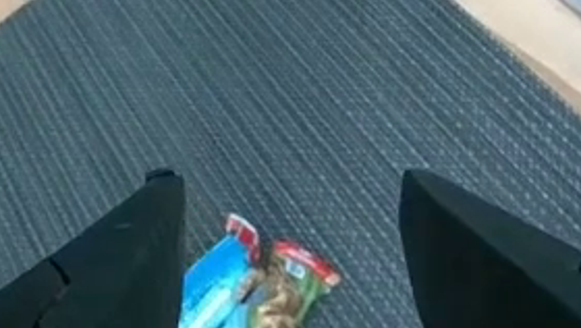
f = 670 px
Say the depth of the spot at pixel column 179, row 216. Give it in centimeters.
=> 9.4 centimeters
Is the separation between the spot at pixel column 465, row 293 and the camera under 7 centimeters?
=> no
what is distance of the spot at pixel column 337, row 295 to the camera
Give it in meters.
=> 0.372 meters
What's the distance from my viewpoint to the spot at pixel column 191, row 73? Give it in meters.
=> 0.435 meters
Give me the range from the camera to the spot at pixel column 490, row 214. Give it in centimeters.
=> 9.1 centimeters
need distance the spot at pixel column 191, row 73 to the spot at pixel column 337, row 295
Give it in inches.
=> 6.6 inches
